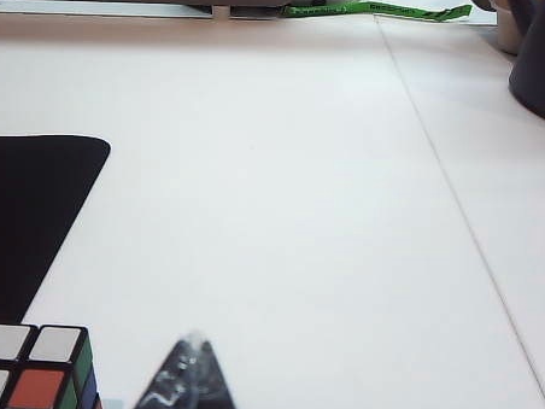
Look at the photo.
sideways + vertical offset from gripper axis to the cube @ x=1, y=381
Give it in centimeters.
Left 7.6 cm, then down 9.2 cm

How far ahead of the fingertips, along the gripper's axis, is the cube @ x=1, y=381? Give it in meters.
0.052 m

